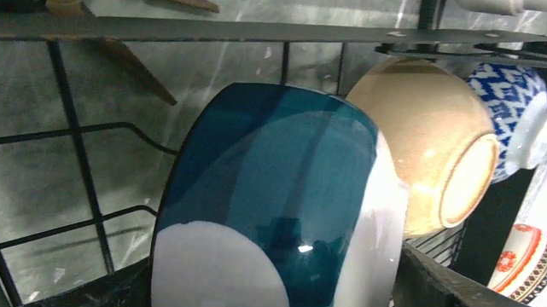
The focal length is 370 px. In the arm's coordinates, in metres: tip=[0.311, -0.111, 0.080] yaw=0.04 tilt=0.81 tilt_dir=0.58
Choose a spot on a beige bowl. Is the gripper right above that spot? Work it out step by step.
Beige bowl: pixel (422, 105)
Where the gripper would land: (206, 181)
Offset right in the picture: about 0.091 m
Offset up in the picture: about 0.039 m
Picture right, in the arm's axes = (cos(yaw), sin(yaw)) = (cos(0.04), sin(0.04)) = (0.999, 0.040)
Picture up, in the arm's axes = (-sin(yaw), cos(yaw)) = (-0.040, 0.999)
Move = offset right * picture right + offset up * picture up = 0.091 * (0.999, 0.040) + 0.039 * (-0.040, 0.999) = (0.089, 0.043) m
Target = tip + move = (0.311, -0.111) + (0.089, 0.043) = (0.400, -0.068) m
Length of the move = sqrt(0.089^2 + 0.043^2) = 0.099 m
Lined up (within 0.02 m)? 0.099 >= 0.02, so no
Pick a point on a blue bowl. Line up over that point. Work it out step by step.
Blue bowl: pixel (279, 235)
Where the gripper would land: (206, 181)
Offset right in the picture: about -0.034 m (as if seen from straight overhead; perspective puts the point's pixel right of the landing spot)
Offset up in the picture: about 0.037 m (as if seen from straight overhead; perspective puts the point's pixel below the landing spot)
Picture right, in the arm's axes = (cos(yaw), sin(yaw)) = (cos(0.04), sin(0.04)) = (0.999, 0.040)
Picture up, in the arm's axes = (-sin(yaw), cos(yaw)) = (-0.040, 0.999)
Move = offset right * picture right + offset up * picture up = -0.034 * (0.999, 0.040) + 0.037 * (-0.040, 0.999) = (-0.035, 0.036) m
Target = tip + move = (0.311, -0.111) + (-0.035, 0.036) = (0.276, -0.075) m
Length of the move = sqrt((-0.035)^2 + 0.036^2) = 0.050 m
Lined up before moving (within 0.02 m)? 0.050 >= 0.02, so no
